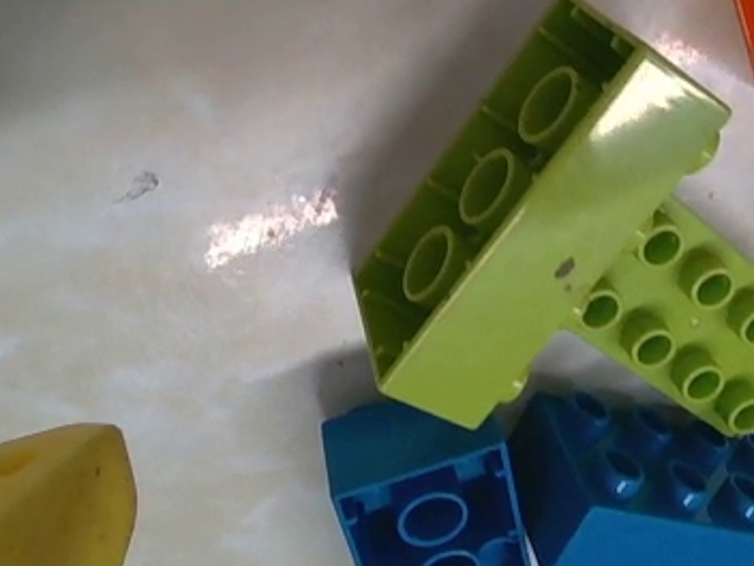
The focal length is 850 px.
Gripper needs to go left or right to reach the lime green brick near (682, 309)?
The lateral correction needed for the lime green brick near (682, 309) is to the right.
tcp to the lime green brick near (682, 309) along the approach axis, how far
Looking down the gripper's axis, the fingertips are behind the lime green brick near (682, 309) by 0.064 m.
